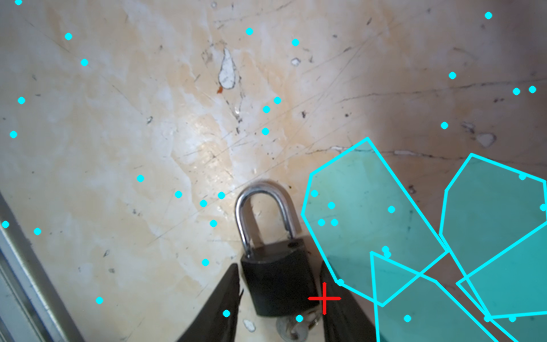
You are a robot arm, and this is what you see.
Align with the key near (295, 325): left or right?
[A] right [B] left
[A]
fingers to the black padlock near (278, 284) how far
0.005 m
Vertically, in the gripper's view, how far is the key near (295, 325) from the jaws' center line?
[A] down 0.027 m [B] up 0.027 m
[A]
